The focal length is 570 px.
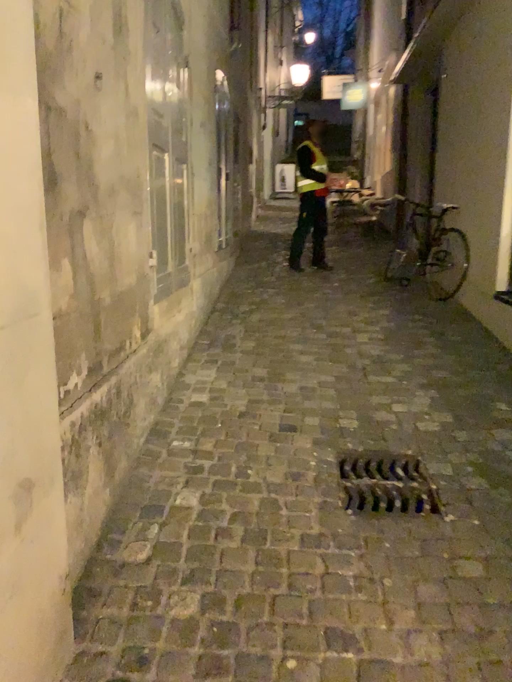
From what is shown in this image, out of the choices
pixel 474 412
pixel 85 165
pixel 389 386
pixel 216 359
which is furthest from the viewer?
pixel 216 359

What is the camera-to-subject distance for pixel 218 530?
6.59ft

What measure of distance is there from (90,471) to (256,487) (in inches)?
27.5

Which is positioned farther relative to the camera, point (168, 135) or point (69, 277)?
point (168, 135)

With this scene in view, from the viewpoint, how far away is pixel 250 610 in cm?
166

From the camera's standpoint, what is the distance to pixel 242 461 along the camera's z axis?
8.16 ft

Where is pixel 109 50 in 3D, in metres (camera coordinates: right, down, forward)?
(-0.54, -1.04, 2.09)

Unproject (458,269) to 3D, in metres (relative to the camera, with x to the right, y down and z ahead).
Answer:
(1.77, -0.56, 4.91)

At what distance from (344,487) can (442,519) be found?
0.40 m

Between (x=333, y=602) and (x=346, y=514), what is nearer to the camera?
(x=333, y=602)

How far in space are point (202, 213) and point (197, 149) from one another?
0.59m

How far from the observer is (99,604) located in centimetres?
166

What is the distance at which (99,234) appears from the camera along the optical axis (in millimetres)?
2025

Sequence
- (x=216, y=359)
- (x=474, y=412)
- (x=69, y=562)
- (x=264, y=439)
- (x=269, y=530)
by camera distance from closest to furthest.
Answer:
(x=69, y=562) → (x=269, y=530) → (x=264, y=439) → (x=474, y=412) → (x=216, y=359)

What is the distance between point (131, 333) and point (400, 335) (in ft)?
8.00

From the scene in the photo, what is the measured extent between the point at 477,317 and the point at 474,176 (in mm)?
1123

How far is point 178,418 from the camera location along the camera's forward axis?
285cm

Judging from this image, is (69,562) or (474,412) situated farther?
(474,412)

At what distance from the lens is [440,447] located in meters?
2.64

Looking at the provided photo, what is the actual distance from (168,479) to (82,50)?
5.22ft

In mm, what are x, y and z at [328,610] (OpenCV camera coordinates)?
(216, 817, 1672)

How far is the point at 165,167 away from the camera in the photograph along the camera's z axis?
3004 mm

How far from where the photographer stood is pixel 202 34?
4.48 m
